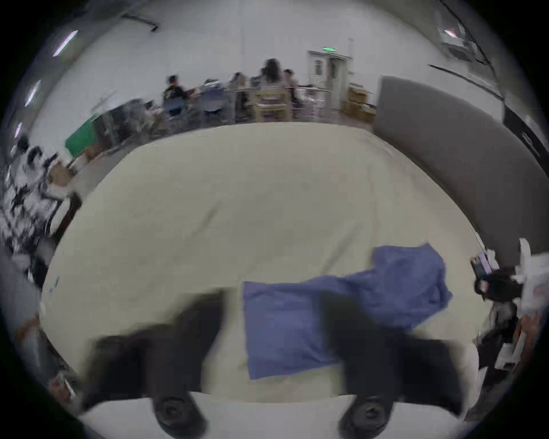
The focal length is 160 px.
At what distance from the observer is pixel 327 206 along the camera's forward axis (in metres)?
0.419

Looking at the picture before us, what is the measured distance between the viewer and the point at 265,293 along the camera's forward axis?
260 millimetres

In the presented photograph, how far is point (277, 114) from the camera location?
2.840 metres

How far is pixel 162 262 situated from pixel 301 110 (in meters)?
4.899

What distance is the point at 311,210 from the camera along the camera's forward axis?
411mm

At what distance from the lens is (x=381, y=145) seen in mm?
826

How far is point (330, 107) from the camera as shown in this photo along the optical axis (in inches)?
196.24

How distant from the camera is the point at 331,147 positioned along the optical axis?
725 millimetres

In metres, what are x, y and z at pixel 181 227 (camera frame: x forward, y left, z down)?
(0.371, 0.236, 0.017)

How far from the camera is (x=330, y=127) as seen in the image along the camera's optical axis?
100.9 centimetres

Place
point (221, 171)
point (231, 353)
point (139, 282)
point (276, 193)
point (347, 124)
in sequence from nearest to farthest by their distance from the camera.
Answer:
point (231, 353), point (139, 282), point (276, 193), point (221, 171), point (347, 124)

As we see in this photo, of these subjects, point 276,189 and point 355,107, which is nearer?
point 276,189

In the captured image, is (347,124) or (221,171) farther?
(347,124)

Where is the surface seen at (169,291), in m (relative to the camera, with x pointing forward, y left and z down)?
(0.257, 0.207, 0.140)

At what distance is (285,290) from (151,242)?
13.56 inches

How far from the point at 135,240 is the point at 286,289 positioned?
41.2cm

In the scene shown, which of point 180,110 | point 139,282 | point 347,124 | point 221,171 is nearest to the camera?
point 139,282

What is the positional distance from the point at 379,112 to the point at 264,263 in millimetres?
1403

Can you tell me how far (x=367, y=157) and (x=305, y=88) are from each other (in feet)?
8.934

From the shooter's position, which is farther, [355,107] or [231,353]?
[355,107]

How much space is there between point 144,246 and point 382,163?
37.94 inches

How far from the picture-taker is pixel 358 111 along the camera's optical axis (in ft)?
13.251

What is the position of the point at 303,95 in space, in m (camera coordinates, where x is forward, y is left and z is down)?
(3.355, -0.746, -3.225)
